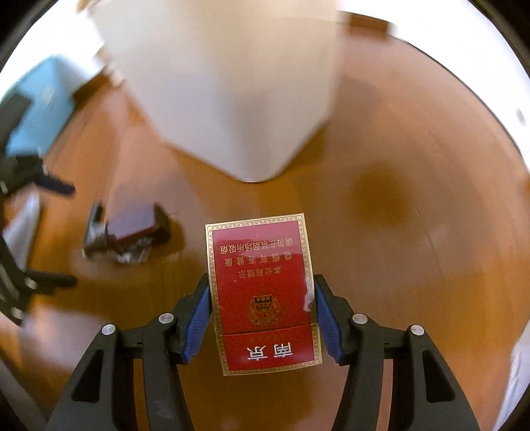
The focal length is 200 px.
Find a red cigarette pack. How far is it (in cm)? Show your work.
Location: (262, 292)
Edge pixels: (212, 301), (314, 289)
Size in the image = sqrt((314 - 212)**2 + (301 - 289)**2) = 103 px
Real size ~ 5.5 cm
Distance from the camera = focal length * real size / size in the image = 200 * 5.5 / 103 = 10.7 cm
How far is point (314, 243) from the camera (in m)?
0.175
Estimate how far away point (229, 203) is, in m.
0.199
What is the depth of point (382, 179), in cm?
19.2
